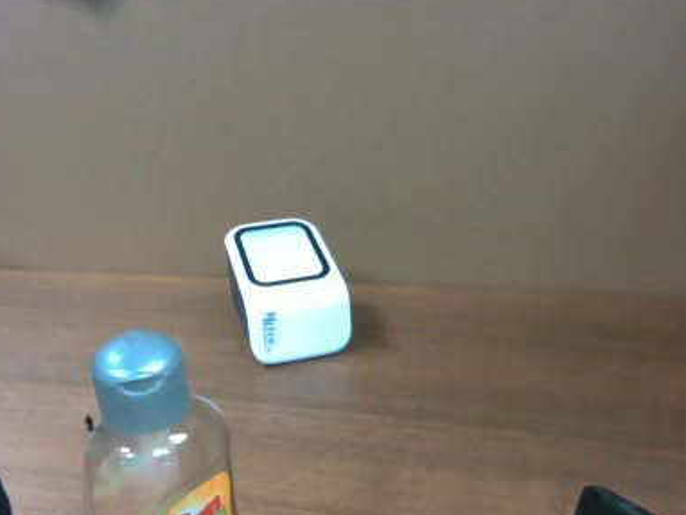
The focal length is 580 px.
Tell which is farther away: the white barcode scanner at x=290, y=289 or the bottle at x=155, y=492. Looks like the white barcode scanner.
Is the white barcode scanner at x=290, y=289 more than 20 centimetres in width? no
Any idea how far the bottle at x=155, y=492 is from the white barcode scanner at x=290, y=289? 296 millimetres or so.
